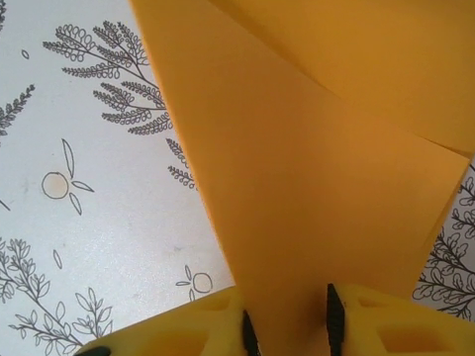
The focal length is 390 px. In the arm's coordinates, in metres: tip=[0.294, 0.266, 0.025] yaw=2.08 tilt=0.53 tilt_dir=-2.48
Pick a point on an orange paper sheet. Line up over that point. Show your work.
Orange paper sheet: pixel (322, 194)
Going straight down, the gripper lands at: (294, 298)
Offset right in the picture ≈ 0.008 m
Offset up in the picture ≈ 0.026 m
Picture right, in the arm's axes = (cos(yaw), sin(yaw)) = (cos(2.08), sin(2.08)) = (-0.487, 0.873)
Picture up, in the arm's axes = (-sin(yaw), cos(yaw)) = (-0.873, -0.487)
Move = offset right × picture right + offset up × picture up = 0.008 × (-0.487, 0.873) + 0.026 × (-0.873, -0.487) = (-0.027, -0.006) m
New position = tip + move = (0.294, 0.266) + (-0.027, -0.006) = (0.267, 0.260) m
Length of the move = √((-0.027)² + (-0.006)²) = 0.028 m
Lined up already (within 0.02 m)? 0.028 ≥ 0.02, so no
